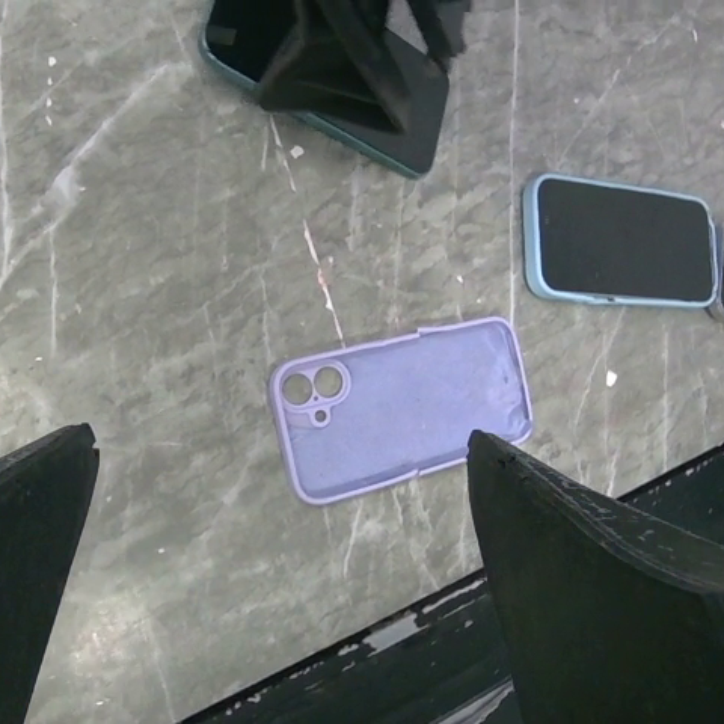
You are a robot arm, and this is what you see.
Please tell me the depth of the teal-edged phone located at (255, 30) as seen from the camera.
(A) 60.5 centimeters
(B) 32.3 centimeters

B

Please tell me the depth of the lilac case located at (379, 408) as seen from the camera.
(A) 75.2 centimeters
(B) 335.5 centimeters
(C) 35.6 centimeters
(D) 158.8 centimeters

C

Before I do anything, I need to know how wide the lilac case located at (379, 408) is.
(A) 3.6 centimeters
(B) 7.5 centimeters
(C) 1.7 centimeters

B

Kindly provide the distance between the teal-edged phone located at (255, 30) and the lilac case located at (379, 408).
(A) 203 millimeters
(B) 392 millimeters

A

